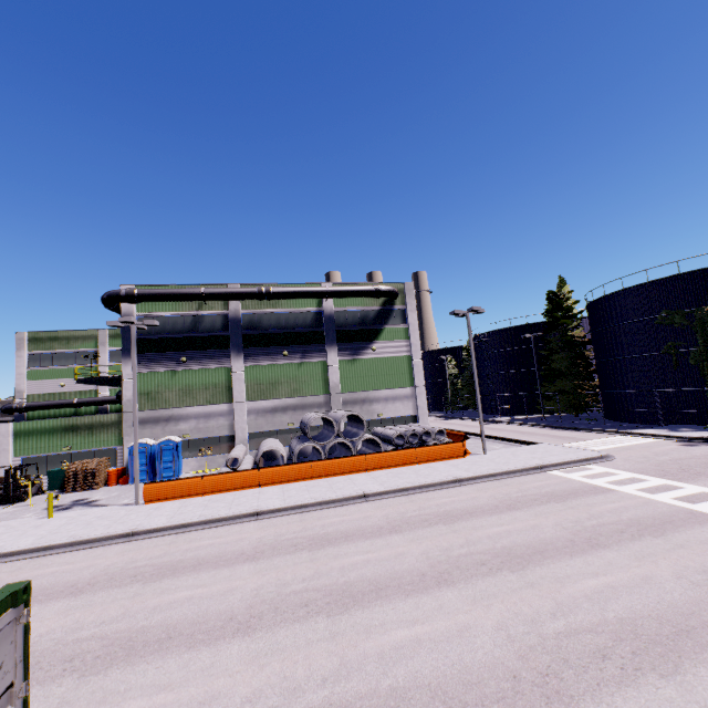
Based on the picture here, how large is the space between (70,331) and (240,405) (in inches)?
1074

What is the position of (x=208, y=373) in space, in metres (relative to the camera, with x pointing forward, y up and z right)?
(28.89, -1.58, -11.87)

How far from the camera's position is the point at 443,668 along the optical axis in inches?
254

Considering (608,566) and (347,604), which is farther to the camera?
(608,566)

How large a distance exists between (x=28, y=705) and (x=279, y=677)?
4.67m

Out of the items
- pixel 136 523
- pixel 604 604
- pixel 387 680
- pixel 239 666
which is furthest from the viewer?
pixel 136 523

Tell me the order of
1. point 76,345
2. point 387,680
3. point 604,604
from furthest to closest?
point 76,345, point 604,604, point 387,680

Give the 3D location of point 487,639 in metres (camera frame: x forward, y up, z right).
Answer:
(7.07, -5.71, 2.66)

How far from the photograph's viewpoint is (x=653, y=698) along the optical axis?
5504 mm

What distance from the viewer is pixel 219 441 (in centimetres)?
2852

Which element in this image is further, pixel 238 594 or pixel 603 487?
pixel 603 487

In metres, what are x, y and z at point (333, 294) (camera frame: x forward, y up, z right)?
(30.56, 5.11, -1.77)

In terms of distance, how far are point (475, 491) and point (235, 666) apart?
12.7m

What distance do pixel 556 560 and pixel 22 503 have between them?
29177 mm

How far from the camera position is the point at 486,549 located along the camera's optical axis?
10.9m

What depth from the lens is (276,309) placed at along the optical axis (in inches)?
1214

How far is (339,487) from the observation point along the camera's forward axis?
736 inches

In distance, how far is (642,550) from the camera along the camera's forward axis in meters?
9.99

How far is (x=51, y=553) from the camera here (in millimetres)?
13570

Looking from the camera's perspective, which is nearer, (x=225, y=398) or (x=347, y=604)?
(x=347, y=604)

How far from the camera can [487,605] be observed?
8148mm

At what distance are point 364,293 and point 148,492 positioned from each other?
21.3m

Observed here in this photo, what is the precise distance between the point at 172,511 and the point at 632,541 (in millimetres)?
18293
